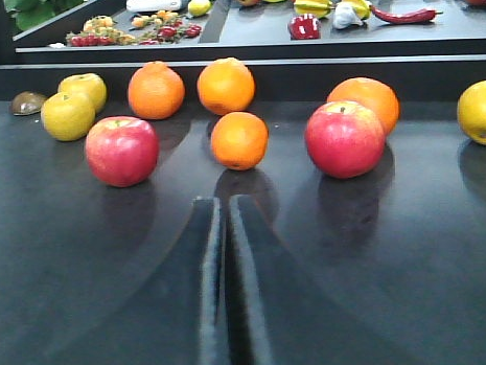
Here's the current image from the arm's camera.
The orange located at <239, 135> is approximately 73 millimeters in width.
Side to side, the width of the yellow fruit located at <68, 112> is about 80 millimeters.
Of the pair the apple located at <123, 142> and the yellow fruit located at <68, 112>, the one farther out is the yellow fruit.
To grasp the apple located at <123, 142>, the gripper must open about 92 millimeters.
From the lens, the orange located at <239, 135> is about 653 millimeters away.
